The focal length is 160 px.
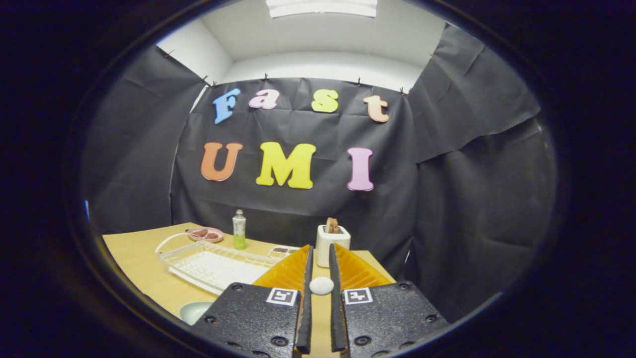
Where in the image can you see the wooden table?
(134,258)

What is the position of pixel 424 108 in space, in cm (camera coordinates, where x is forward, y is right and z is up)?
(84.2, 72.9, 61.8)

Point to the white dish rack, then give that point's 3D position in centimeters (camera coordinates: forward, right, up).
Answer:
(213, 266), at (37.3, -37.0, -32.3)

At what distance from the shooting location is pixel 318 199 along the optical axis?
37.89 inches

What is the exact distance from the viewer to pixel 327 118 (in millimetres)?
1032

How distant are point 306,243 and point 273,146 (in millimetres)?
735

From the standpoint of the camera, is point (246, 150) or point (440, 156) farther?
point (246, 150)

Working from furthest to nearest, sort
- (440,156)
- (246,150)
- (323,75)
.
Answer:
(323,75), (246,150), (440,156)

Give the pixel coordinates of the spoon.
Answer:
(321,285)

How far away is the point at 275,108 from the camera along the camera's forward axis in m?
1.006

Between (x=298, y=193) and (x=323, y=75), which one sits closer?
(x=298, y=193)

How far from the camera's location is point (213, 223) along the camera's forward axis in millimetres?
856

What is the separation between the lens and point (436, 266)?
584 mm

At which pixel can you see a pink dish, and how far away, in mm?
[204, 234], 658 mm

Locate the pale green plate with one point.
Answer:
(193, 311)

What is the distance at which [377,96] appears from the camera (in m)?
1.084

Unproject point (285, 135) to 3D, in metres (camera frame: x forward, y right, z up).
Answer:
(0.990, -0.240, 0.357)

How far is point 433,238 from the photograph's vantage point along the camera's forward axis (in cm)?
70.9

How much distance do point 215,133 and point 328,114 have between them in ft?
2.775

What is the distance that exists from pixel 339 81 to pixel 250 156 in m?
0.999

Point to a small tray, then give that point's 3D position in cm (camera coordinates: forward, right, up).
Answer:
(283,250), at (71.6, -19.4, -38.0)

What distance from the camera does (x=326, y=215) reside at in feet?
3.129

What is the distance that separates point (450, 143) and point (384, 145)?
476 millimetres
